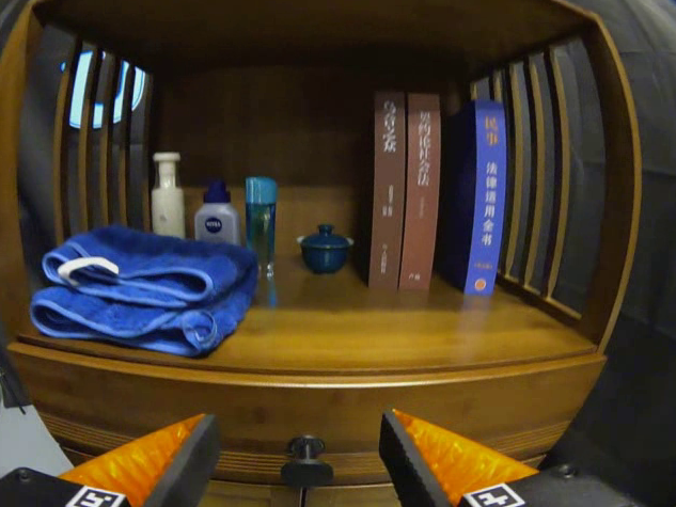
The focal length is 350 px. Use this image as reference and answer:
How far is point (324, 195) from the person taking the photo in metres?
0.553

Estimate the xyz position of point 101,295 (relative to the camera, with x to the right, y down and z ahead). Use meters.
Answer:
(-0.181, 0.034, 0.224)

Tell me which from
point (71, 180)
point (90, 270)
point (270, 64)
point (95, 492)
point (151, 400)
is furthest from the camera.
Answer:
point (270, 64)

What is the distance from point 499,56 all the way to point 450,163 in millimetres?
207

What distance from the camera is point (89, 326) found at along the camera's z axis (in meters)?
0.215

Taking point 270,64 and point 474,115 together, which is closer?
point 474,115

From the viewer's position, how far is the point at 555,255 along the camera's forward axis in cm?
32.5

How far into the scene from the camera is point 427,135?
37.2cm

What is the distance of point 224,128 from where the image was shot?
514mm

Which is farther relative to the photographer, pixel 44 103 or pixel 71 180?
pixel 44 103

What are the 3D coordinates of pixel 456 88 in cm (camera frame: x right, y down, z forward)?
(21.4, -33.2, 52.3)

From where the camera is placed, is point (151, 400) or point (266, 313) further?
point (266, 313)

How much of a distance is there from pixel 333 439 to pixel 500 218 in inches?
12.65

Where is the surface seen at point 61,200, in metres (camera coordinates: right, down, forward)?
(-0.283, -0.071, 0.276)

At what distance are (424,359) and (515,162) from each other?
32.5cm

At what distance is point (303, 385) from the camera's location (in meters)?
0.212

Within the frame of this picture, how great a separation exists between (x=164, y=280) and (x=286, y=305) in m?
0.131

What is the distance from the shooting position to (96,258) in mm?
238

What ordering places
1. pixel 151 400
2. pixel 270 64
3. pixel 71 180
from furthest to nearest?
pixel 270 64 → pixel 71 180 → pixel 151 400

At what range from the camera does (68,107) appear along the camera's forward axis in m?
0.260

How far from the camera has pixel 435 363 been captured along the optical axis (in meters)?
0.236

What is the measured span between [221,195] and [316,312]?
0.231 m

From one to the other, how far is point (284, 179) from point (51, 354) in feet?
1.432
